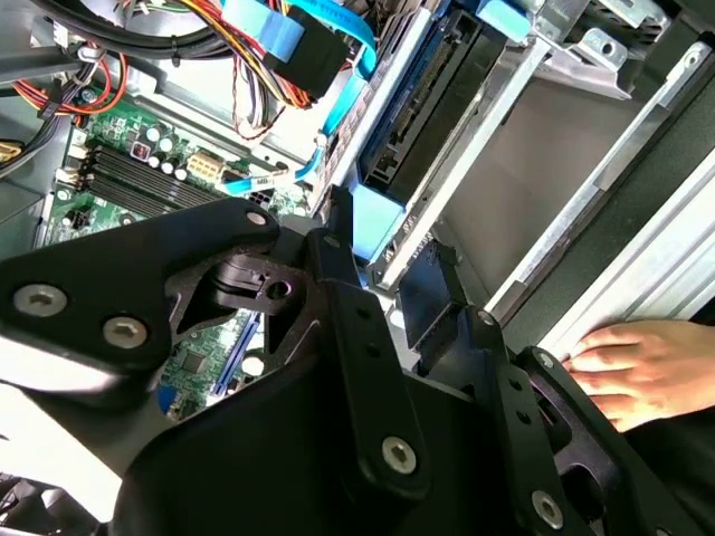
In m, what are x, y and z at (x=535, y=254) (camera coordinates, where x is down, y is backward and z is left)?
(-0.005, -0.170, -0.069)

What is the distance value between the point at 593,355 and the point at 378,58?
329mm

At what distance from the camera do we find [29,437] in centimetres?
6.3

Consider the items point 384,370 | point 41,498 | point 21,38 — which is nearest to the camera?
point 384,370

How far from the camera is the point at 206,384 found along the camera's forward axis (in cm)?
39.2

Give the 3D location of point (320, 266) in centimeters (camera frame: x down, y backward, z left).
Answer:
(0.0, -10.3, 0.8)

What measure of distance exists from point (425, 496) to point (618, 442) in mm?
59

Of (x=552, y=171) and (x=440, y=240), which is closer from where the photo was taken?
(x=552, y=171)

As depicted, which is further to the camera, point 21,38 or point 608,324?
point 608,324

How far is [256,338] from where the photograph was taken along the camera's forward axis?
36.9cm

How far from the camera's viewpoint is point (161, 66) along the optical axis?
0.277 meters

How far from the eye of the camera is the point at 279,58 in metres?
0.092

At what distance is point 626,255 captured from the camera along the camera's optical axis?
36.9cm

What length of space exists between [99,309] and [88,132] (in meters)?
0.273

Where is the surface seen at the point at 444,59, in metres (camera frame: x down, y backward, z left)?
(-0.070, -0.149, -0.030)

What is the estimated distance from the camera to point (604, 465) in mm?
91

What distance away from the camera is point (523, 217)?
0.226 m

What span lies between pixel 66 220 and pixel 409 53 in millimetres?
269

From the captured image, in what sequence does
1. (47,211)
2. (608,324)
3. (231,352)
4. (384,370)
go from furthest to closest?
(608,324) > (231,352) > (47,211) > (384,370)

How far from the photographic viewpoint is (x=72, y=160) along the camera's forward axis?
0.887ft

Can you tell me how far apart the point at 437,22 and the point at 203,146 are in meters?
0.192

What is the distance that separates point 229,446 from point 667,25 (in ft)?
0.547
